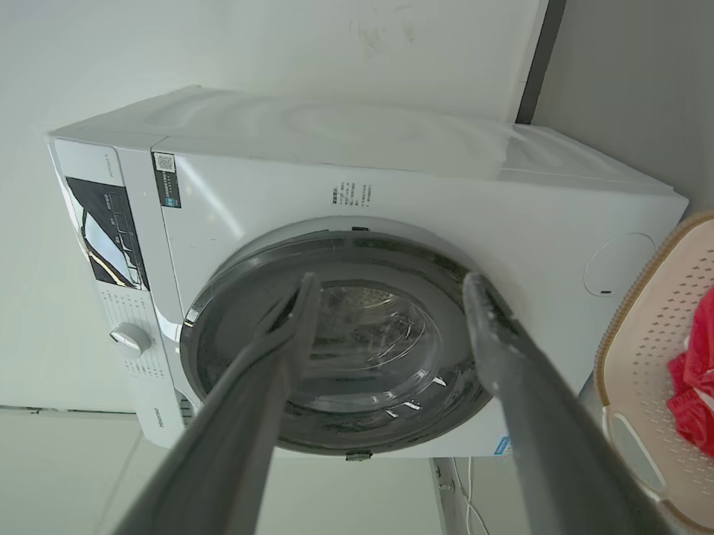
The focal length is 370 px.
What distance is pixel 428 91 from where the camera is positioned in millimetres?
981

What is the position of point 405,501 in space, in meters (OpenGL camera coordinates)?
(0.190, -0.919, -1.424)

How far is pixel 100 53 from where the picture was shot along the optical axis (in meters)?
0.93

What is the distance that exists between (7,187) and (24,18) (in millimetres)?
476

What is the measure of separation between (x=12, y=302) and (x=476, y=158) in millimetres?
1597

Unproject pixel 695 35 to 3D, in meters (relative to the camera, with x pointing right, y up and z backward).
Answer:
(0.509, 0.351, -0.489)

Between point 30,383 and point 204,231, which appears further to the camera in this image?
point 30,383

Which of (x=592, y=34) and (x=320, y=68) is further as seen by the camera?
(x=320, y=68)

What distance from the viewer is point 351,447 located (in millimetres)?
703

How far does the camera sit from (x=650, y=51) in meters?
0.58

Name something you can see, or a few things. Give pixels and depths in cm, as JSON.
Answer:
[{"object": "basket", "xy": [656, 312], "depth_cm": 43.8}]

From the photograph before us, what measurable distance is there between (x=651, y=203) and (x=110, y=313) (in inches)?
32.12

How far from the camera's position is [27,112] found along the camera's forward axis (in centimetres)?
99.7

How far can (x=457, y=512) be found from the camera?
1396 millimetres

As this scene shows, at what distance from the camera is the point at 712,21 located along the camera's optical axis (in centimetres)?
46.1

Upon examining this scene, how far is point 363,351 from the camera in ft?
2.20

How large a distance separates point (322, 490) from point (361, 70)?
1477 mm

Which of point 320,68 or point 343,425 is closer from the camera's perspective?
point 343,425
